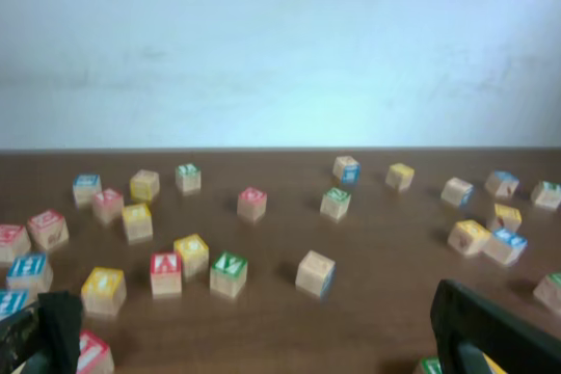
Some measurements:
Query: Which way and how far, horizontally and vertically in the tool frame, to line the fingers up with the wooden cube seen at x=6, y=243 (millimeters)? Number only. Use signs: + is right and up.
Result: (-257, -141)
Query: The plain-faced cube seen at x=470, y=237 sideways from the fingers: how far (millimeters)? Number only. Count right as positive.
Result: +288
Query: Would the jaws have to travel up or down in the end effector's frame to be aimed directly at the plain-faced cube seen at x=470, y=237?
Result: down
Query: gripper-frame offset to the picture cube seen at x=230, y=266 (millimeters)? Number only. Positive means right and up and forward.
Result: (-16, -158, +211)
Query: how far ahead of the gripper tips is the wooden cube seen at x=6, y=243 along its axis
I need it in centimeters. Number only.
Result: 22.5
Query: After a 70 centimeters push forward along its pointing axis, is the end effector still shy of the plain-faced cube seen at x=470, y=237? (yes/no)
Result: No.
